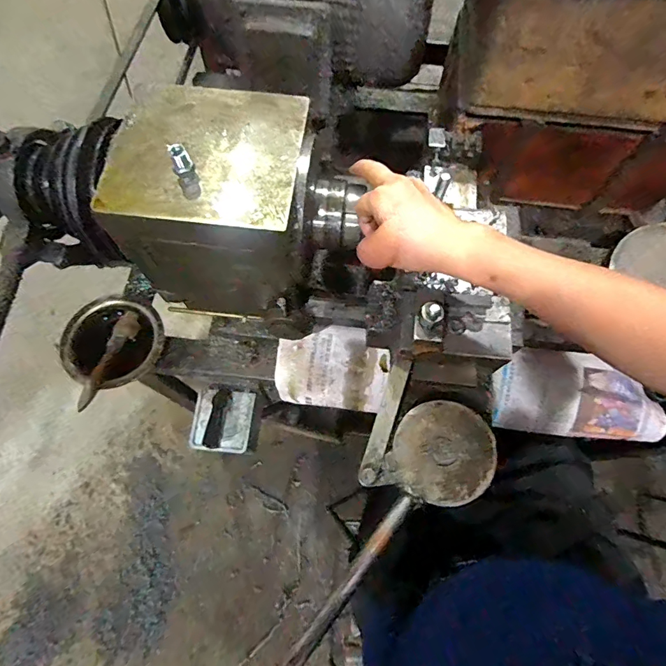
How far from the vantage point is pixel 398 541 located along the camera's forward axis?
19.80 inches

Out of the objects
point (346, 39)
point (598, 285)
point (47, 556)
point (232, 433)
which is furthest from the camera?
point (47, 556)

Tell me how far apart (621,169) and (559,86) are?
19.0 cm

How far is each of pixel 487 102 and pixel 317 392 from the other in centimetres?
45.4

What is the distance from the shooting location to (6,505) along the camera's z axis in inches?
50.65

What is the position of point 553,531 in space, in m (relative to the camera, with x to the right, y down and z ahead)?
(0.278, 0.251, 0.535)

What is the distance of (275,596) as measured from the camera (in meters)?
1.142

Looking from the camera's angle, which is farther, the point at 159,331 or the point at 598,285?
the point at 159,331

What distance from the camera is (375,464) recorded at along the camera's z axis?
1.351 feet

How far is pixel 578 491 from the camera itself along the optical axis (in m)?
0.554

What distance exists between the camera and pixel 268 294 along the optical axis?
64.8 cm

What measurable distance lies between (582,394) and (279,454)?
0.879 m

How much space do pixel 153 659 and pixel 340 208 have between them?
129.9 centimetres

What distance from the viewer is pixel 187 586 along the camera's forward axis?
1148 millimetres

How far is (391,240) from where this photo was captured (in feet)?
1.213

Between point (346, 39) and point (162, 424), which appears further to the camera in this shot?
point (162, 424)

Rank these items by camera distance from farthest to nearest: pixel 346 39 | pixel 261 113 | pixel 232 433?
pixel 232 433
pixel 346 39
pixel 261 113

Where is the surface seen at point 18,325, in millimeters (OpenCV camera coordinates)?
(-964, -23, 1296)

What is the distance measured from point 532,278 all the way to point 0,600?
4.995ft

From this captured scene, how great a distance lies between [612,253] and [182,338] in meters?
0.596

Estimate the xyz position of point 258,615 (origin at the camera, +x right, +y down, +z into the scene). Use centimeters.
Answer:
(-20.0, 75.5, 113.3)

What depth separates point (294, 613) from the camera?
1.129 metres
